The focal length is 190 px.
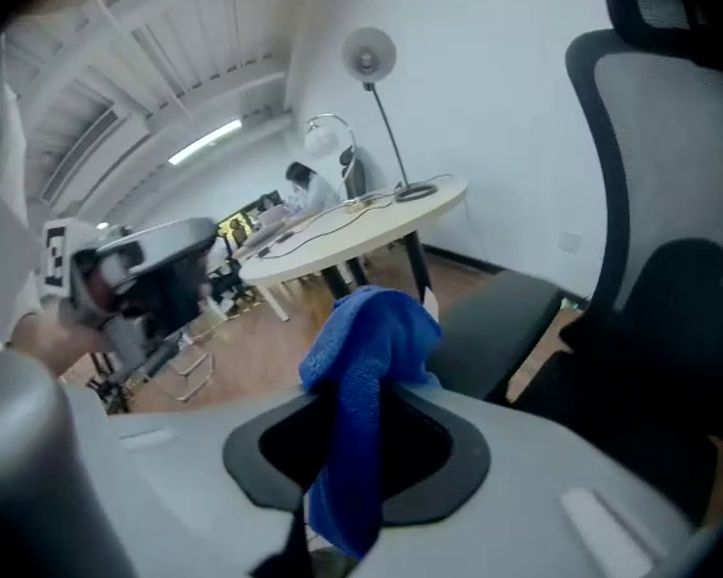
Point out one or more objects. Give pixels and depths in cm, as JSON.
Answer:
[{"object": "blue cloth", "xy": [363, 367], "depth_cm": 9.3}]

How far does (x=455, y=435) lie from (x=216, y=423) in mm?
81

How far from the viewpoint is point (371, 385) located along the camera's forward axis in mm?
91

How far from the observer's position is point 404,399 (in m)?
0.079

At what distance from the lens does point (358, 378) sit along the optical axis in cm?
9.1

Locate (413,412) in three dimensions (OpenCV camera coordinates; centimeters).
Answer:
(2.1, 5.1, 7.1)

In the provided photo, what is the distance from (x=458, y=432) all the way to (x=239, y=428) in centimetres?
7.3

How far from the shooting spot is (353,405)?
0.291 feet

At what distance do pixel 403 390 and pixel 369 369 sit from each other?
0.063 ft

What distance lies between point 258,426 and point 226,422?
0.48 inches

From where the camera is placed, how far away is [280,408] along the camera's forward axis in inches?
2.65

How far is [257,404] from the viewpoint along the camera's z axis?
67 millimetres

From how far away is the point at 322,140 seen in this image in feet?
1.820

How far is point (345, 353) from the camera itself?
3.66 inches

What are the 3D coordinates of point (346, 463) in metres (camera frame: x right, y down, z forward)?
(-0.008, 0.094, 0.084)
